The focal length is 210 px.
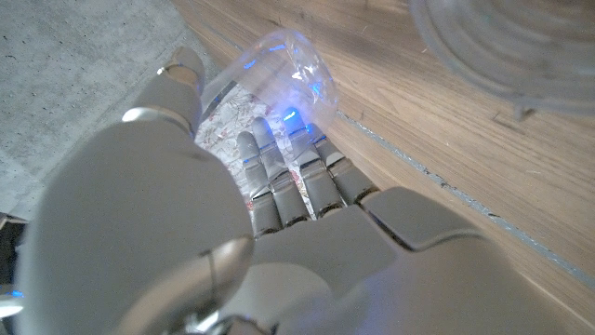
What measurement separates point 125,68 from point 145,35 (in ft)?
0.405

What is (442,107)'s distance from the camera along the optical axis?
193 mm

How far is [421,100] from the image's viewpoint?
0.206 meters

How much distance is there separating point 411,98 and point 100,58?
0.902 meters

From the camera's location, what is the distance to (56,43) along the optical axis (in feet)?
1.927

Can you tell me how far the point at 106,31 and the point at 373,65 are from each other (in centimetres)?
83.5

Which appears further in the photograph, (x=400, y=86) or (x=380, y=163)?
(x=380, y=163)

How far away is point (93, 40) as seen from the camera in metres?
0.632

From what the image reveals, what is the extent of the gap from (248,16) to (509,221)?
45.3 cm

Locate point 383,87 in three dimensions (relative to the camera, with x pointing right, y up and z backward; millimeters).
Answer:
(102, 87, -233)

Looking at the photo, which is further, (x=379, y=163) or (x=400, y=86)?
(x=379, y=163)

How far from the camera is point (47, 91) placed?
24.62 inches

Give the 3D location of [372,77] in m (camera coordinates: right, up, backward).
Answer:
(0.090, 0.098, -0.235)

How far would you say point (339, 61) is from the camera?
0.849 ft

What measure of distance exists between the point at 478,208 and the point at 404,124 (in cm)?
13.8

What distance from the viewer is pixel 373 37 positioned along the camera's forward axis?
7.68 inches

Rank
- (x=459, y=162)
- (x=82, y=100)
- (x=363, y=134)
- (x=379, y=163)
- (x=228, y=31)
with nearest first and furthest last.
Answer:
(x=459, y=162) < (x=363, y=134) < (x=379, y=163) < (x=228, y=31) < (x=82, y=100)

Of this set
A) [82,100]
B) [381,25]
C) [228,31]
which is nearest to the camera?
[381,25]

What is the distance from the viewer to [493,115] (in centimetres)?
16.4

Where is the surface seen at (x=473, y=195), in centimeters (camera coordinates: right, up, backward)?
(21.9, -2.6, -25.2)

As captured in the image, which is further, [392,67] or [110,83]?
[110,83]

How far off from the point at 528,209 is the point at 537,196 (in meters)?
0.026

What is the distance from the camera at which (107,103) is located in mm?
738
